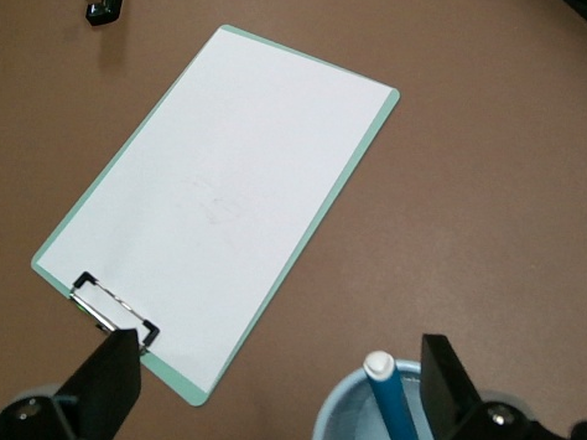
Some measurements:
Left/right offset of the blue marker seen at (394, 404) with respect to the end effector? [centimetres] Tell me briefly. 5.0 cm to the right, roughly.
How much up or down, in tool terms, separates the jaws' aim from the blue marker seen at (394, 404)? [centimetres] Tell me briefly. About 6.5 cm down.
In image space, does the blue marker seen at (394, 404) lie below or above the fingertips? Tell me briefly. The blue marker seen at (394, 404) appears below the fingertips in the picture.
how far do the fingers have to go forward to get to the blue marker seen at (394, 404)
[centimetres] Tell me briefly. Around 6.5 cm forward.
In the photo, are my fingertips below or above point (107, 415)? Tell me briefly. The fingertips appear above point (107, 415) in the photo.
